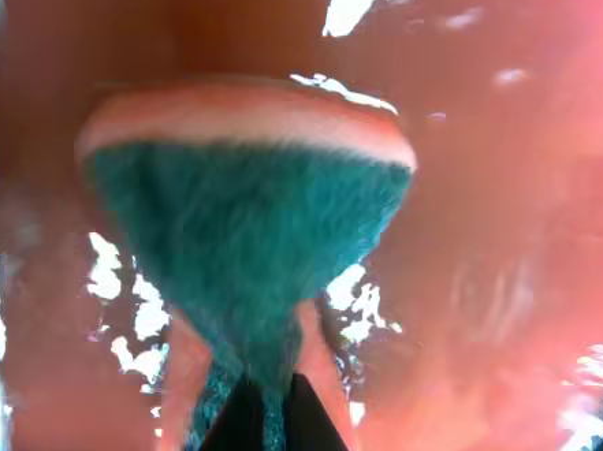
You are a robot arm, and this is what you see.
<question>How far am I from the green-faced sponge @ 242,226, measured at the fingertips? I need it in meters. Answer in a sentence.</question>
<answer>The green-faced sponge @ 242,226 sits 0.037 meters from the gripper's fingertips.</answer>
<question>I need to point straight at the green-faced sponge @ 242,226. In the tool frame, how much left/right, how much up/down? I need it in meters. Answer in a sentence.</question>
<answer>To line the gripper up with the green-faced sponge @ 242,226 in its own frame, it should move 0.005 meters left and 0.036 meters up.</answer>
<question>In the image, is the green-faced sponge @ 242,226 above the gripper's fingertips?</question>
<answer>Yes.</answer>
